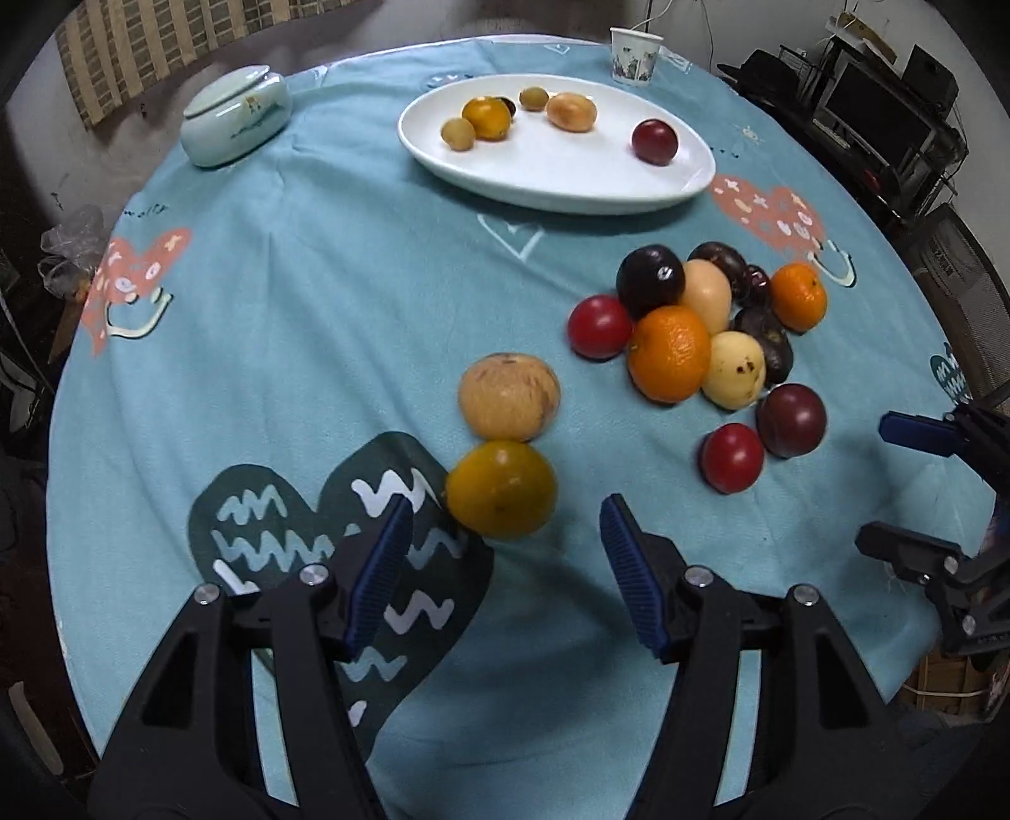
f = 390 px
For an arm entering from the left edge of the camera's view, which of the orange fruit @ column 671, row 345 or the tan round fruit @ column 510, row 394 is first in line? the tan round fruit
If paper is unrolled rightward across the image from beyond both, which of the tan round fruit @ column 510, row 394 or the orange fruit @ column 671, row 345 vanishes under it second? the orange fruit
